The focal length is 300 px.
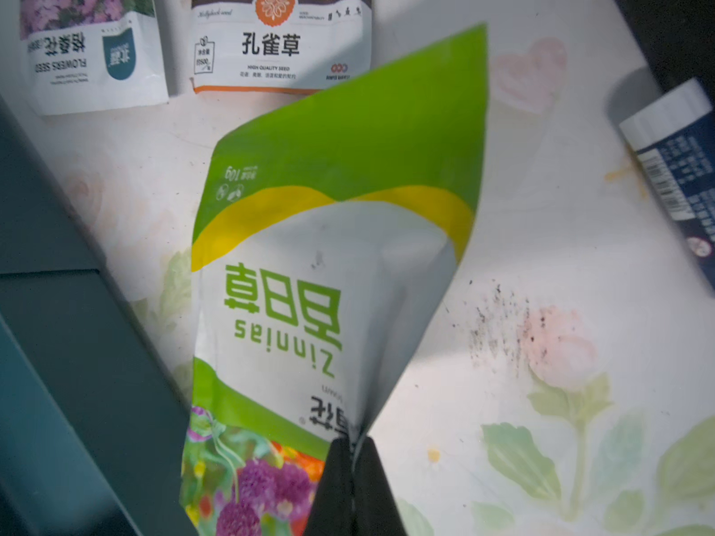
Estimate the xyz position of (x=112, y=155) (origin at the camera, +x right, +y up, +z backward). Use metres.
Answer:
(-0.165, 0.070, -0.197)

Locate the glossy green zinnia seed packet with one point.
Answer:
(330, 232)

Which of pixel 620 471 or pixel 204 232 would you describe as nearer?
pixel 204 232

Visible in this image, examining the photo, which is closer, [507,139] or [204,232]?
[204,232]

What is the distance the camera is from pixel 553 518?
0.171 m

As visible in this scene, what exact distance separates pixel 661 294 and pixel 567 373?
0.186 feet

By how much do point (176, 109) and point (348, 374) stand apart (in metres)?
0.190

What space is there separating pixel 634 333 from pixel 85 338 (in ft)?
0.974

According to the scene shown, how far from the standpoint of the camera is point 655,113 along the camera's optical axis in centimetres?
13.7

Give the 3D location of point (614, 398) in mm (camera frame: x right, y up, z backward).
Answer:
(135, -64, -163)

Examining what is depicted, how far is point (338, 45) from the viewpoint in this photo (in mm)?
165

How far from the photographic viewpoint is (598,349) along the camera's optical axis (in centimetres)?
16.2

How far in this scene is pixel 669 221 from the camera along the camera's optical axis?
0.154 metres

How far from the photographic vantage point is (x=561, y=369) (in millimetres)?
166

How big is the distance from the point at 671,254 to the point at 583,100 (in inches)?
3.25

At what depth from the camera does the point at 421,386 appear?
17.7 cm

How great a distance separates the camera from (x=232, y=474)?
11.0cm

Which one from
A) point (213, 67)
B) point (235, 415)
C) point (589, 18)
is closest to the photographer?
point (235, 415)
